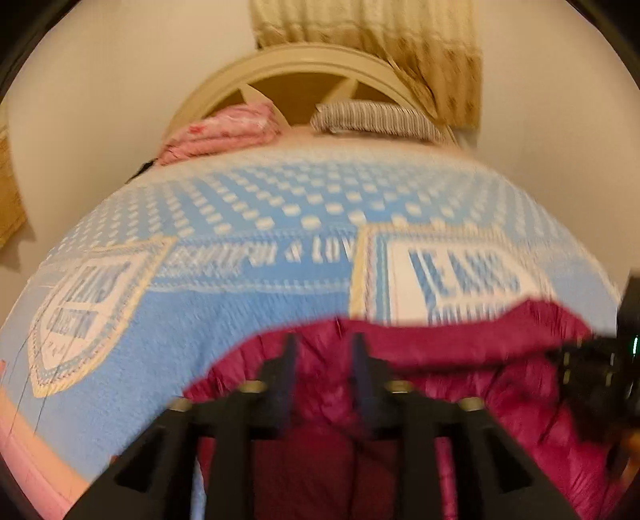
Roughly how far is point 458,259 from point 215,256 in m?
0.322

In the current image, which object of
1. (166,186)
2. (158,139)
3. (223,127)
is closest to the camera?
(166,186)

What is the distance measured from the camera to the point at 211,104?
1085 mm

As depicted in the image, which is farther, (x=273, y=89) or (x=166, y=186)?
(x=273, y=89)

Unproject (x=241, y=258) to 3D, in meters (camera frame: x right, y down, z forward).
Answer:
(-0.100, -0.020, 0.293)

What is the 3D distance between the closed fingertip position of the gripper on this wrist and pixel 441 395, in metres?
0.093

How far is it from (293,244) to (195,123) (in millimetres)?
997

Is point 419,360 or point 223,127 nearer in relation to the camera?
point 419,360

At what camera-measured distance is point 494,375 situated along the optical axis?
0.142m

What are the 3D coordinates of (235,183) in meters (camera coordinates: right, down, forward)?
(-0.200, -0.209, 0.514)

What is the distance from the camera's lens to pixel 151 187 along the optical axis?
599mm

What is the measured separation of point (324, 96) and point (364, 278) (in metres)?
1.275

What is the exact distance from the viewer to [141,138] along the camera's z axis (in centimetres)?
116.0

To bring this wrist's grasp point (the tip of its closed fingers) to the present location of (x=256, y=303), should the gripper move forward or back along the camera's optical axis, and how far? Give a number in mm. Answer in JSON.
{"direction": "forward", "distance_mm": 103}

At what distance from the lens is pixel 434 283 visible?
0.840 ft

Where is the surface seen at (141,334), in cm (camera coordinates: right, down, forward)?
(-18.6, 6.2, 19.8)

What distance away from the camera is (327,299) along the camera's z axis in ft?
0.788

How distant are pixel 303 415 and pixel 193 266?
23.4 centimetres

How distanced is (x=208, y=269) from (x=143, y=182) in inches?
28.53

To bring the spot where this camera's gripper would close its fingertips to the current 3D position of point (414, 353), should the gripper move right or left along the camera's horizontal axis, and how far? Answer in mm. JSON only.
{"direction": "right", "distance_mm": 58}

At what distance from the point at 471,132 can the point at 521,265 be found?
140.7 cm

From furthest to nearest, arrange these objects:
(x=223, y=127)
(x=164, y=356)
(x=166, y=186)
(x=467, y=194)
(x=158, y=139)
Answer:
(x=158, y=139), (x=223, y=127), (x=166, y=186), (x=467, y=194), (x=164, y=356)

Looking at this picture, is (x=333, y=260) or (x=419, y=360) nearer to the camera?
(x=419, y=360)

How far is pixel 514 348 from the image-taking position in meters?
0.142

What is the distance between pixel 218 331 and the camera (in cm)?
20.6

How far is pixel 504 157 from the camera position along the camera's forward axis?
120.5 cm

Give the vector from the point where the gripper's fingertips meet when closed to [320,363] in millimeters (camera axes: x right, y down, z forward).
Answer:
(0, 22, 19)
